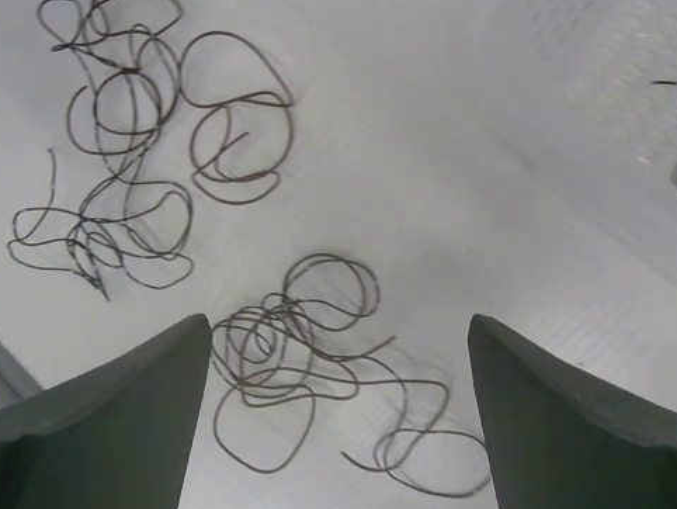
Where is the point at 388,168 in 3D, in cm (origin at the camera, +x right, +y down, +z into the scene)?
(2.9, -5.0, 32.2)

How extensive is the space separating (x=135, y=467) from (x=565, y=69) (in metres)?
0.288

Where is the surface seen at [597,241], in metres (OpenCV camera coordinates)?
(0.139, -0.007, 0.293)

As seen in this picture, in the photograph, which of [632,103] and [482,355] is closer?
[482,355]

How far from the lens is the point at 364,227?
326 mm

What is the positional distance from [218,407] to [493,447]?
256 millimetres

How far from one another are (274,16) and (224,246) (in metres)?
0.145

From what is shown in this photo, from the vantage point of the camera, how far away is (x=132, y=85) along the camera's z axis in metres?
0.363

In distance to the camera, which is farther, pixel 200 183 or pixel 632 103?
pixel 200 183

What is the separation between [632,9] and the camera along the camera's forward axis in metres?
0.285

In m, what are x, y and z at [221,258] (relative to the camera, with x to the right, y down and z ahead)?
(-0.075, 0.002, 0.349)

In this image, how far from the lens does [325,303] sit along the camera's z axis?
13.07 inches

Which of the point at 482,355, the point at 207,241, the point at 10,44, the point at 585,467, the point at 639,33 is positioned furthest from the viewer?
the point at 10,44

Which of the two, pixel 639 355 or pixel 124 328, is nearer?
pixel 639 355

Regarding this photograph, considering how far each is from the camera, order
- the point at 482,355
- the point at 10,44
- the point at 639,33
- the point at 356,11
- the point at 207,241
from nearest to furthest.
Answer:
the point at 482,355 < the point at 639,33 < the point at 356,11 < the point at 207,241 < the point at 10,44

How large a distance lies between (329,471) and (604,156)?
0.241 metres

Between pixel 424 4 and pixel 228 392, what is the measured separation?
0.860 feet

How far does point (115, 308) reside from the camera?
1.211 feet

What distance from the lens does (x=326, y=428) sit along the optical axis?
333mm

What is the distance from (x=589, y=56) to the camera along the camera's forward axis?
29.1cm

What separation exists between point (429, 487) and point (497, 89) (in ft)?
0.759

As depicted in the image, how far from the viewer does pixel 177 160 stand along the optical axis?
35.6 centimetres

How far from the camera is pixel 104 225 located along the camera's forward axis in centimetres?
37.0
